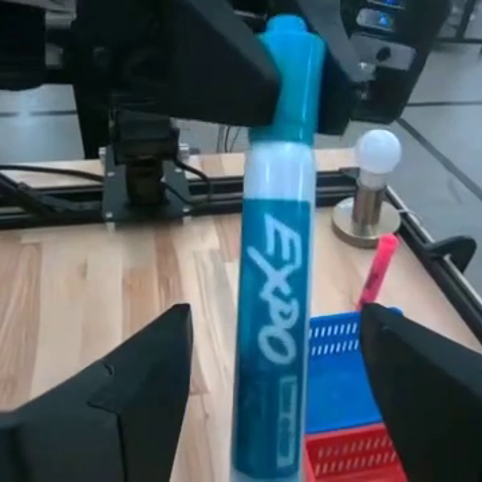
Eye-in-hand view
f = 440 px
(1) If the column index for the pink marker at <388, 243> were accidentally copied from the blue marker at <269, 390>, would it be too small or too large, with columns numbered left to right?
A) too small
B) too large
Solution: A)
(2) Splitting the image with a vertical line between the pink marker at <388, 243> and the blue marker at <269, 390>, is the blue marker at <269, 390> in the left or right part?
A) left
B) right
Solution: A)
(3) Which wording, farther from or closer to, turns 'the pink marker at <388, 243> is ___ the lens than the blue marker at <269, 390>' into a correct statement?
A) farther from
B) closer to
Solution: A)
(4) If the photo were a map with north at the top, would the blue marker at <269, 390> be north of the pink marker at <388, 243>?
A) yes
B) no
Solution: B)
